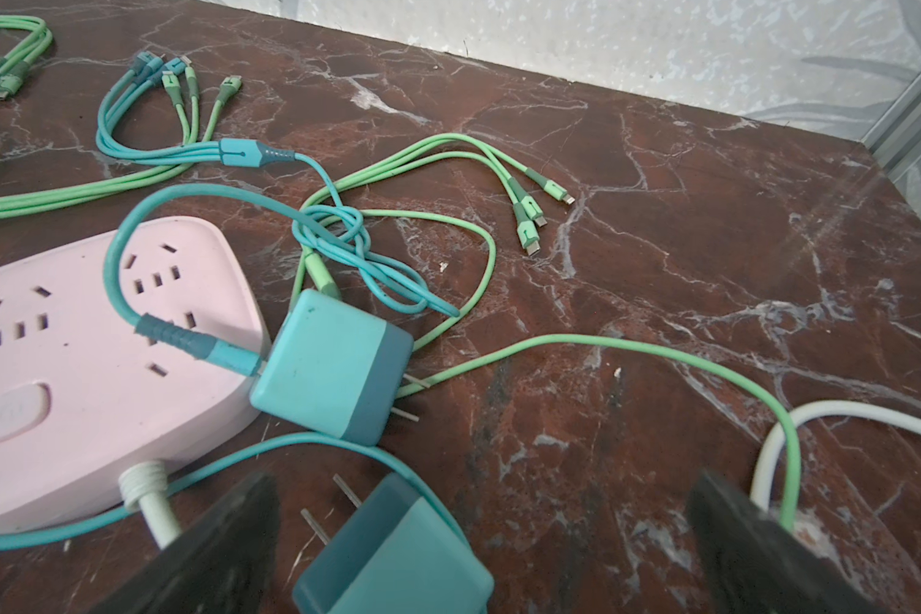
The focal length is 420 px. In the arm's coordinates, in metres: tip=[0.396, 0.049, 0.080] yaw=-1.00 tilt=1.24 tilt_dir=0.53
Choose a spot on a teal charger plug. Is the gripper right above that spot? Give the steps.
Teal charger plug: at (397, 565)
Spot straight below the gripper: (457, 539)
Offset right in the picture ≈ -0.017 m
Offset up in the picture ≈ -0.007 m
Picture right, in the arm's axes = (cos(yaw), sin(yaw)) = (cos(-1.00), sin(-1.00)) = (0.540, -0.841)
Picture up, in the arm's axes = (-sin(yaw), cos(yaw)) = (0.841, 0.540)
Move = offset right × picture right + offset up × picture up = -0.017 × (0.540, -0.841) + (-0.007) × (0.841, 0.540) = (-0.015, 0.011) m
New position = tip + move = (0.396, 0.049) + (-0.015, 0.011) = (0.381, 0.060) m
Distance to move = √((-0.015)² + 0.011²) = 0.019 m
Lined up (within 0.02 m)? 0.019 < 0.02, so yes
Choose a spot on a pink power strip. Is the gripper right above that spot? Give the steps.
Pink power strip: at (46, 397)
Spot straight below the gripper: (457, 539)
Offset right in the picture ≈ -0.136 m
Offset up in the picture ≈ 0.035 m
Picture right, in the arm's axes = (cos(yaw), sin(yaw)) = (cos(-1.00), sin(-1.00)) = (0.540, -0.841)
Picture up, in the arm's axes = (-sin(yaw), cos(yaw)) = (0.841, 0.540)
Move = offset right × picture right + offset up × picture up = -0.136 × (0.540, -0.841) + 0.035 × (0.841, 0.540) = (-0.044, 0.133) m
New position = tip + move = (0.396, 0.049) + (-0.044, 0.133) = (0.352, 0.182) m
Distance to move = √((-0.044)² + 0.133²) = 0.140 m
Lined up (within 0.02 m)? 0.140 ≥ 0.02, so no
